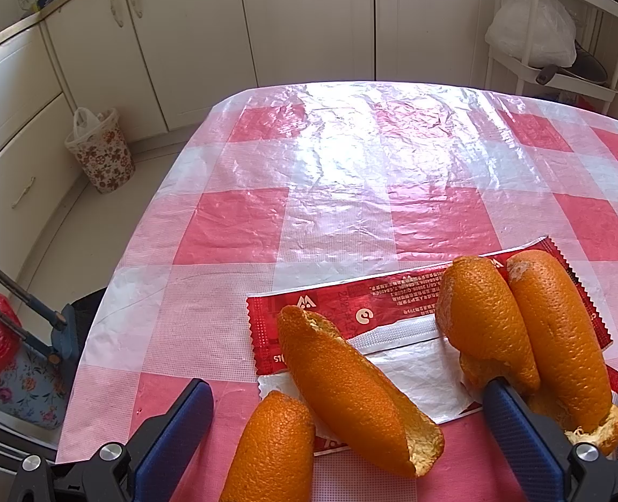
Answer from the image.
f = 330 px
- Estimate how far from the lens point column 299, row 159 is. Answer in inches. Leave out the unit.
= 8.0
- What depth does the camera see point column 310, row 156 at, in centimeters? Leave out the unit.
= 20.5
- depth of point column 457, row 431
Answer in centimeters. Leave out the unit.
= 9.3
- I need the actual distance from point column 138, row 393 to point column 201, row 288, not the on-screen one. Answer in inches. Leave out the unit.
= 2.2
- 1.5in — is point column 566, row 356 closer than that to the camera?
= No
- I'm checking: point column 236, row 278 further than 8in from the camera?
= No
